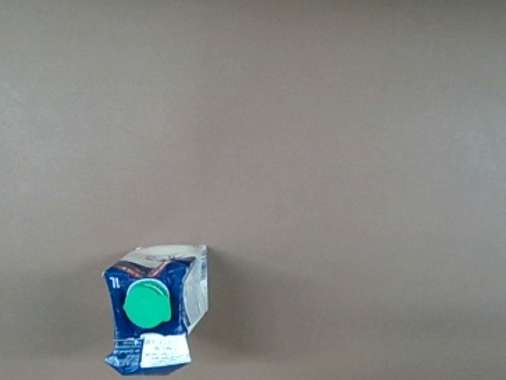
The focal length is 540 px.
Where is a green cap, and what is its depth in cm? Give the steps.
Pixel: (146, 305)
Edges: (143, 279), (149, 327)
Apparent size = sqrt((149 - 143)**2 + (327 - 279)**2) = 48 px
Physical size ~ 3.4 cm
Distance = focal length * physical size / apparent size = 540 * 3.4 / 48 = 38.2 cm
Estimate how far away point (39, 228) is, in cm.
56.5
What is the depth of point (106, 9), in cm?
55.1
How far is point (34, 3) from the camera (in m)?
0.55
